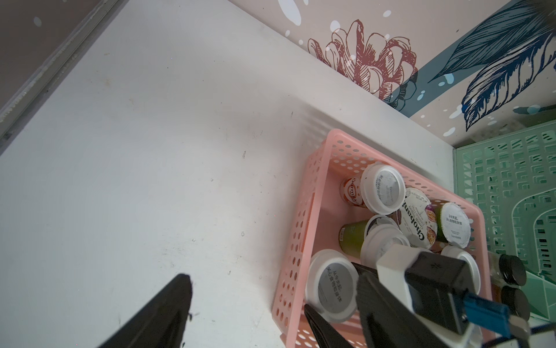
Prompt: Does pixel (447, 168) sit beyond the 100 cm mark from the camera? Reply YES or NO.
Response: NO

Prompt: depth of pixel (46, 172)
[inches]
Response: It's roughly 8.6 in from the lens.

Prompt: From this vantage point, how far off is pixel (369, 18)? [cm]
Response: Roughly 34.0 cm from the viewpoint.

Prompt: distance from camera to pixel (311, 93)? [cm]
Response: Roughly 38.2 cm from the viewpoint.

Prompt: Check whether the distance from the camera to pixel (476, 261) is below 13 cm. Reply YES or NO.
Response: NO

